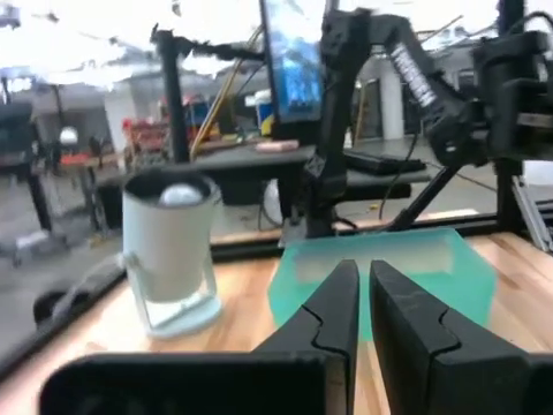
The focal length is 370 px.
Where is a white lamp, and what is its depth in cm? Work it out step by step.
Position in the image: (171, 259)
Edges: (171, 172), (172, 335)
Apparent size = sqrt((172 - 171)^2 + (335 - 172)^2) = 163 px
True size: about 26.1 cm
Depth = focal length * true size / apparent size = 370 * 26.1 / 163 = 59.2 cm
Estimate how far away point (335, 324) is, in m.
0.067
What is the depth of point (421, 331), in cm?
6.5
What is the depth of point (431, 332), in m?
0.064
